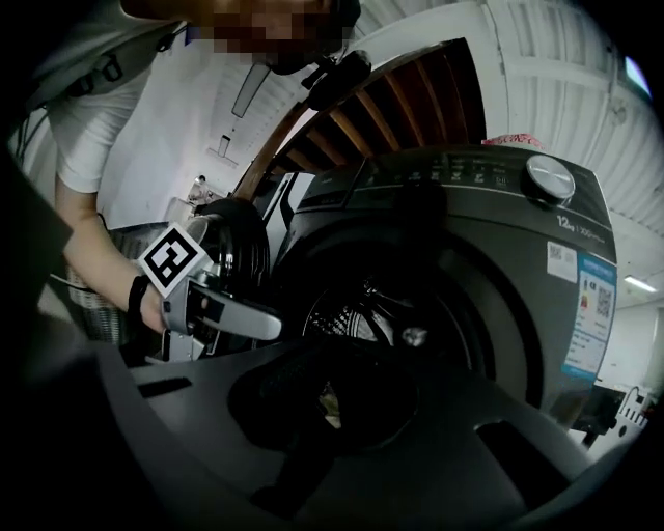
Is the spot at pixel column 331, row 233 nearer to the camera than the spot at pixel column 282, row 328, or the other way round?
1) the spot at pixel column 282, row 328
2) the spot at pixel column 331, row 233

1

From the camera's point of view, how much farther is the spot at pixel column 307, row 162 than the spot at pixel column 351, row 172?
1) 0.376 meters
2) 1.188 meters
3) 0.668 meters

2

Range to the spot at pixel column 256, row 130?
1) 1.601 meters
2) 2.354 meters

2

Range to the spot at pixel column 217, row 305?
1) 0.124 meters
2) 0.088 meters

1

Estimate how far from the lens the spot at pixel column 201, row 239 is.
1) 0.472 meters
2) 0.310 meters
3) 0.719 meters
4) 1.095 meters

2

